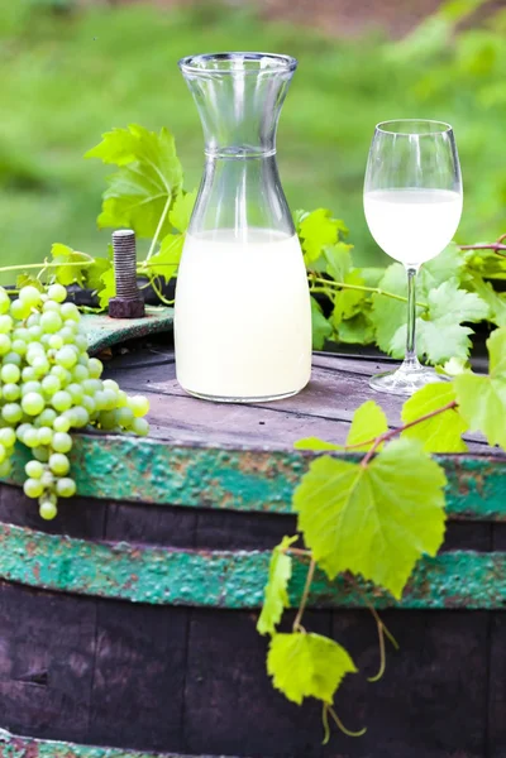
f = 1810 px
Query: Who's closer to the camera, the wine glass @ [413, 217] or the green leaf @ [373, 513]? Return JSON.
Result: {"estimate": "green leaf"}
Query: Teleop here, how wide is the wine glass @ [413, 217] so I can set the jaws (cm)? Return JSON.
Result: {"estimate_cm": 7.1}
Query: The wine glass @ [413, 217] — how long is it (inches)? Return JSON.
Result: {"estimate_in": 8.5}
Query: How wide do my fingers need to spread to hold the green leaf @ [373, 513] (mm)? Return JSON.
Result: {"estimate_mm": 89}
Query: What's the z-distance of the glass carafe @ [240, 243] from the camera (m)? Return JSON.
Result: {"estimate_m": 1.321}
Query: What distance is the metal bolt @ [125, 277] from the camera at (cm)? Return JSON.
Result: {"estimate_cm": 146.7}
